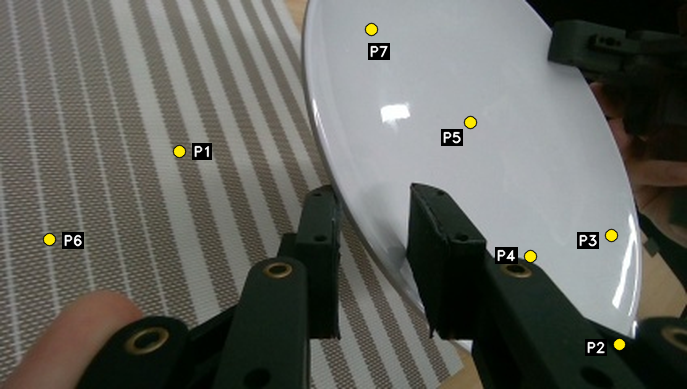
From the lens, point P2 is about 59 mm away.
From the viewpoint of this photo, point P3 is 184 mm away.
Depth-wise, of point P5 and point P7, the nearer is point P7.
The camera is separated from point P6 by 152 mm.
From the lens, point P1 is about 204 mm away.
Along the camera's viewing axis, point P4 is 164 mm out.
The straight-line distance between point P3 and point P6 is 272 mm.
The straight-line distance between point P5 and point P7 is 70 mm.
